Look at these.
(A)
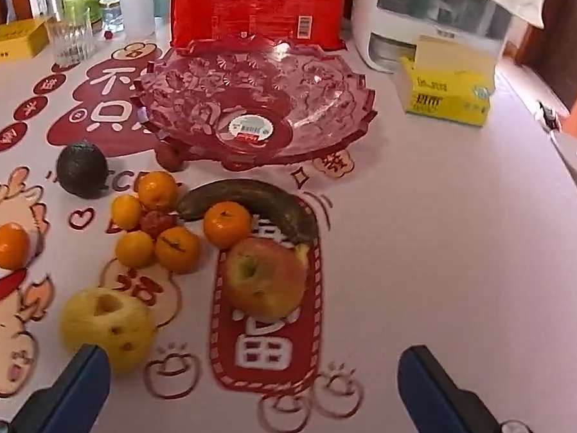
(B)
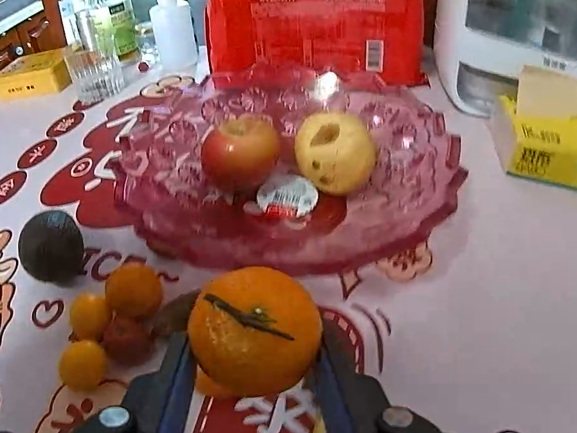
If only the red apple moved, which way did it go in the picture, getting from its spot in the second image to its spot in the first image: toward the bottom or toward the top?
toward the bottom
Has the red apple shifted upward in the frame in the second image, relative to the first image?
yes
